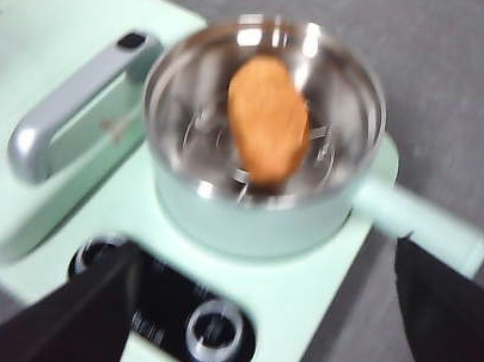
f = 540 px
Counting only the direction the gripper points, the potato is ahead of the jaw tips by 8 inches.
